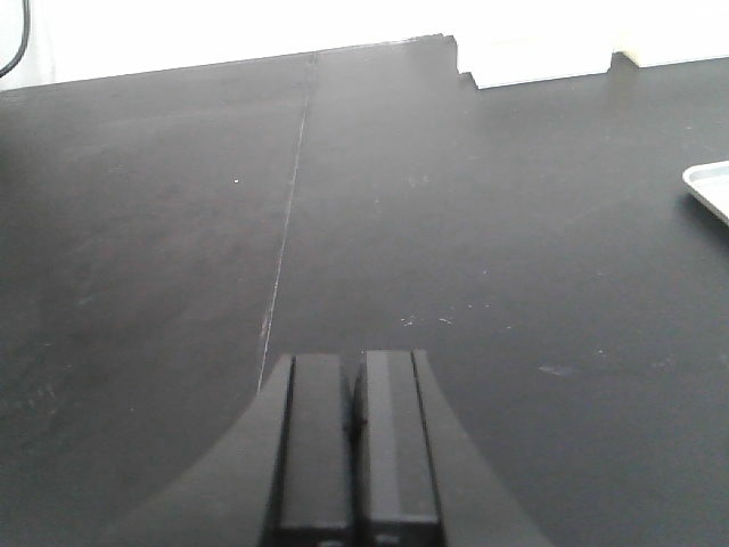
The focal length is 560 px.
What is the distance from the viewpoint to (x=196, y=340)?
33.0 cm

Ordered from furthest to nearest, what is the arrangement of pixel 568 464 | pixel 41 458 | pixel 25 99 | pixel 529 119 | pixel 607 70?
pixel 25 99 > pixel 607 70 > pixel 529 119 > pixel 41 458 > pixel 568 464

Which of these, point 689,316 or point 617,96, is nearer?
point 689,316

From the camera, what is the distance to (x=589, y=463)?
239mm

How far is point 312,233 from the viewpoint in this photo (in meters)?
0.406

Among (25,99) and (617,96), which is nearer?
(617,96)

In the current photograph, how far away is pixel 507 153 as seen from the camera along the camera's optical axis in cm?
46.4

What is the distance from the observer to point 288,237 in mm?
405

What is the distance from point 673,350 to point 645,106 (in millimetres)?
296

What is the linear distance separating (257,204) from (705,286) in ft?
1.014

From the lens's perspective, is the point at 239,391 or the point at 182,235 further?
the point at 182,235

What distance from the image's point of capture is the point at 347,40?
758 mm

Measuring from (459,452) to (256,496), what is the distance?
30mm

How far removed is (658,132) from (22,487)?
0.493 meters

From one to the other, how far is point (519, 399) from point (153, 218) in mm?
317

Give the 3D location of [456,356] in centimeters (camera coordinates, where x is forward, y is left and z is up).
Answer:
(29.6, -5.4, -5.7)

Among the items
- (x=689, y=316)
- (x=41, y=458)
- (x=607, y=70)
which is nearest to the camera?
(x=41, y=458)

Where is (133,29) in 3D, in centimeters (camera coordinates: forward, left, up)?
(74.8, 29.2, 29.2)

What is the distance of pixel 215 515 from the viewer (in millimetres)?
69

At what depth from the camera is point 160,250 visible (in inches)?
16.24

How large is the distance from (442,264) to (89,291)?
0.784 ft

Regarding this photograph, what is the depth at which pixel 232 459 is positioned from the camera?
79mm

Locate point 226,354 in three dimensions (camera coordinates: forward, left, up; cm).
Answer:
(31.7, 7.2, -6.0)
